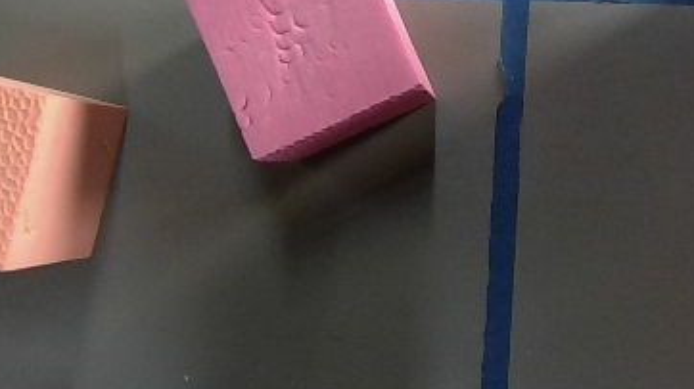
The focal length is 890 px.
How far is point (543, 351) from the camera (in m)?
0.333
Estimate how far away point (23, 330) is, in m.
0.351
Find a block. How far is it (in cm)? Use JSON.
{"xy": [300, 23], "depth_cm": 28.6}
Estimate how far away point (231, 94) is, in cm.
28.7
